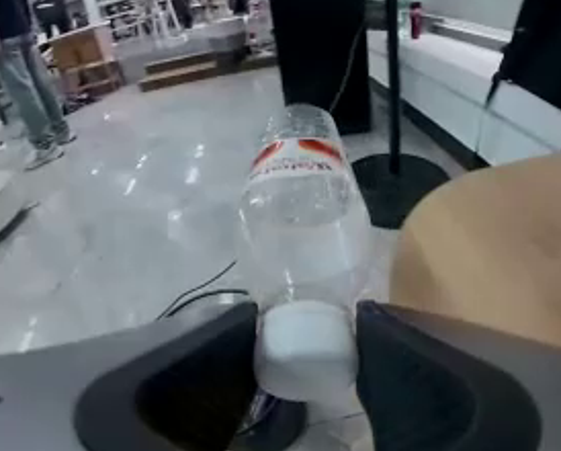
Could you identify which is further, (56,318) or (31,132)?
(31,132)

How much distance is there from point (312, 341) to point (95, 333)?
2.943ft

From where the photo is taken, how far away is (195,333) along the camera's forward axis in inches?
3.57

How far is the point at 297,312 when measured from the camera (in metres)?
0.108

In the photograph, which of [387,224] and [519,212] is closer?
[519,212]

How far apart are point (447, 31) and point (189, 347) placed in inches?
67.53

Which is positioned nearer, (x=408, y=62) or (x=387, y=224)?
(x=387, y=224)

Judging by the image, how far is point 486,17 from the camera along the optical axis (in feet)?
2.767

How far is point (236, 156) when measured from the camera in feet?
4.641

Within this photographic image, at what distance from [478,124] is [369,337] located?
41.64 inches

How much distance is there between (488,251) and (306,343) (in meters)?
0.240

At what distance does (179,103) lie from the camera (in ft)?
7.283

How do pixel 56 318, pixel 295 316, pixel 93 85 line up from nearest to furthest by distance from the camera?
pixel 295 316 < pixel 56 318 < pixel 93 85

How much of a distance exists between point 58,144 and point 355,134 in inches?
78.11

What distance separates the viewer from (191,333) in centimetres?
9.0

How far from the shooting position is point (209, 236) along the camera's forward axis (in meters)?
1.016

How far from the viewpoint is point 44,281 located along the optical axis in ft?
3.154

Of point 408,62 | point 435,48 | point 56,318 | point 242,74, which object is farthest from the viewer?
point 242,74

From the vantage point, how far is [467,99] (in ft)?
2.894

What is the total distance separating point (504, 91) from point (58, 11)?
455.1cm

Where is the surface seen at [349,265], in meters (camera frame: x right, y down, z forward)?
(0.027, 0.016, 0.121)

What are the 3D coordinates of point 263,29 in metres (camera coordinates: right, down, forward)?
(-0.195, -1.855, 2.581)

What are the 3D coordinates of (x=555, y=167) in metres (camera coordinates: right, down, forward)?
(0.366, -0.061, 0.319)
